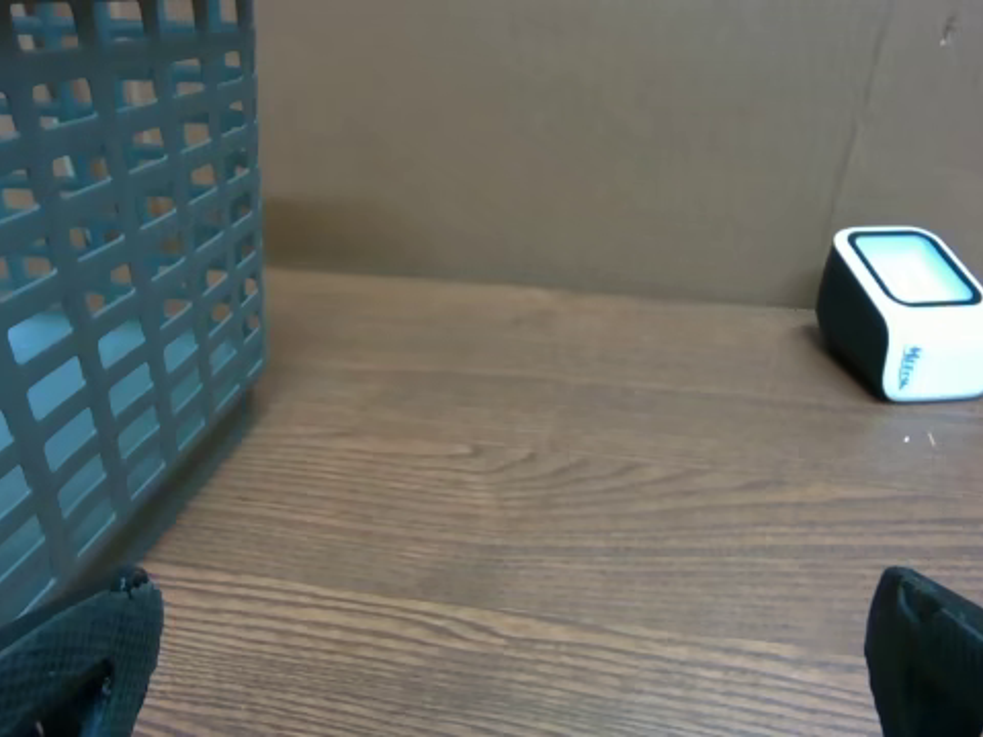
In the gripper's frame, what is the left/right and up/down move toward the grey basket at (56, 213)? Move the gripper 15.1 cm left and 2.2 cm up.
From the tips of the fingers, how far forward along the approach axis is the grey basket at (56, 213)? 15.0 cm ahead.
